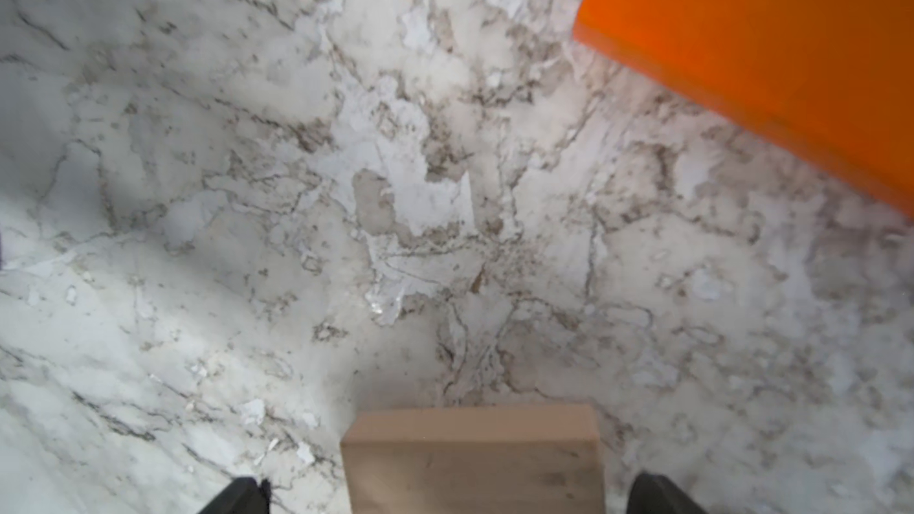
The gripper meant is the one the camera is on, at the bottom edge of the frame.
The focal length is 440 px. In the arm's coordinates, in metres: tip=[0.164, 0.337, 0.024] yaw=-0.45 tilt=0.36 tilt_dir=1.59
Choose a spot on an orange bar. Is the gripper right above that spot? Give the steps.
Orange bar: pixel (807, 27)
Spot straight below the gripper: (452, 457)
Gap right in the image ≈ 0.061 m
Gap up in the image ≈ 0.090 m
Image right, in the arm's axes = (cos(yaw), sin(yaw)) = (cos(-0.45), sin(-0.45)) = (0.900, -0.435)
Image up, in the arm's axes = (-sin(yaw), cos(yaw)) = (0.435, 0.900)
Move = gap right × image right + gap up × image up = 0.061 × (0.900, -0.435) + 0.090 × (0.435, 0.900) = (0.094, 0.054) m
Goal = tip + move = (0.164, 0.337) + (0.094, 0.054) = (0.258, 0.391) m
Length of the move = √(0.094² + 0.054²) = 0.108 m
Lined up (within 0.02 m)? 0.108 ≥ 0.02, so no
